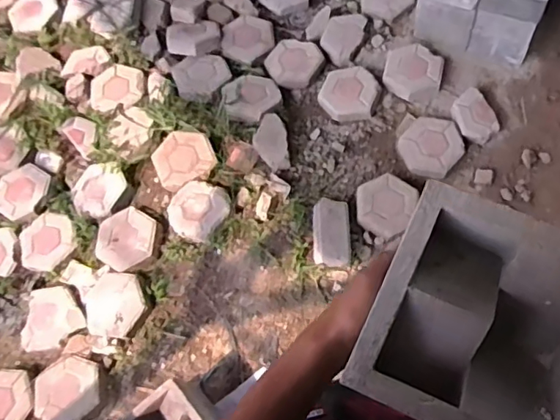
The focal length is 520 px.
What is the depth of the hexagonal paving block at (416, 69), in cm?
186.7
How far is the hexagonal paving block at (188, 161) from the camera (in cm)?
175.3
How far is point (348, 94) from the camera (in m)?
1.843
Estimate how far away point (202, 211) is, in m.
1.674
